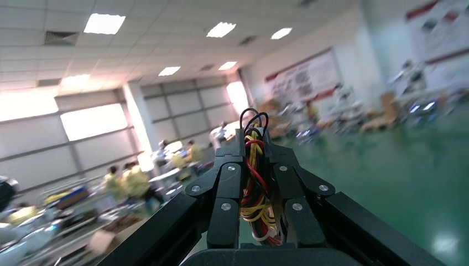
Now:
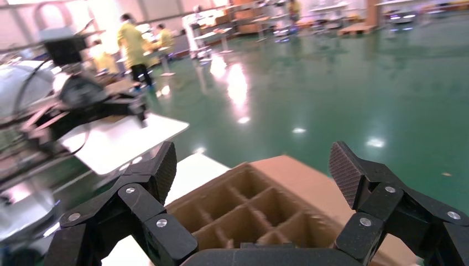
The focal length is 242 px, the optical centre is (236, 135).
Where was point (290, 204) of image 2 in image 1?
out of view
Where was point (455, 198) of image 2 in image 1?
out of view
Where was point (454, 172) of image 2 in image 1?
out of view
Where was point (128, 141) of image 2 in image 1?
out of view
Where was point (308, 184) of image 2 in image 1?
out of view
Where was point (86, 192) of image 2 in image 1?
out of view
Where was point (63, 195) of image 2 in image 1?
out of view
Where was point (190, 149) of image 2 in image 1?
out of view
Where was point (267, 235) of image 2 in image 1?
out of view
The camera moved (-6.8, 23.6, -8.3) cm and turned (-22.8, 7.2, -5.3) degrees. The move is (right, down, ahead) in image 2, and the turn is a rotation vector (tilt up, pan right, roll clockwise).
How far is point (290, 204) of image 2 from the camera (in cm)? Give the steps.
Match in image 1: out of view, so can't triangulate
Depth by eye: about 51.4 cm
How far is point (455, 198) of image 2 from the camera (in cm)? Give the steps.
Match in image 1: out of view, so can't triangulate
Depth by eye: about 150.7 cm
